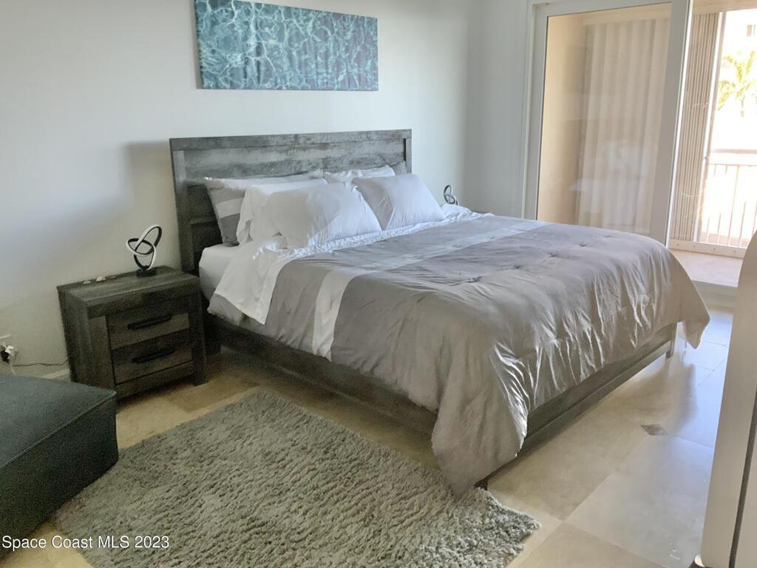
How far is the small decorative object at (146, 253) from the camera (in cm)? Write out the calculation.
Edges: (152, 225), (152, 275)
Real size ~ 27.8 cm
Size in the image = 275 - 225 = 50 px
Focal length ~ 630 px
Depth = focal length * real size / size in the image = 630 * 27.8 / 50 = 350.3 cm
